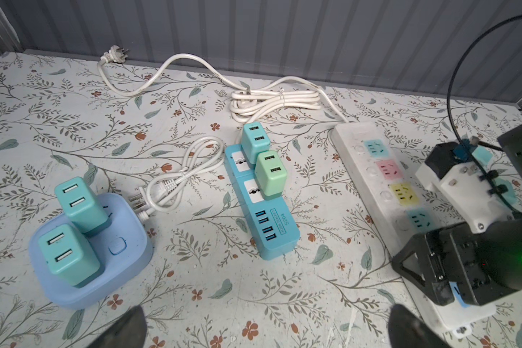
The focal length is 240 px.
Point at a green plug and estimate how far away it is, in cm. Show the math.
Position in the image: (269, 170)
Endpoints: (263, 151), (278, 196)
Span in the image = sqrt((278 - 263)^2 + (196 - 151)^2) = 47 px
Physical span ≈ 5.5 cm
Depth = focal length * physical span / span in the image = 240 * 5.5 / 47 = 28.1 cm
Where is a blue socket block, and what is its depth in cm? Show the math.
Position in the image: (64, 245)
Endpoints: (53, 228), (83, 282)
Span in the image = sqrt((83 - 53)^2 + (282 - 228)^2) = 62 px
Physical span ≈ 5.2 cm
Depth = focal length * physical span / span in the image = 240 * 5.2 / 62 = 20.1 cm
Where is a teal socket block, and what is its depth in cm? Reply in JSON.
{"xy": [255, 138], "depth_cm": 31.2}
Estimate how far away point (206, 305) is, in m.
0.27
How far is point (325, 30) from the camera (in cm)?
49.3
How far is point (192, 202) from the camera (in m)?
0.34
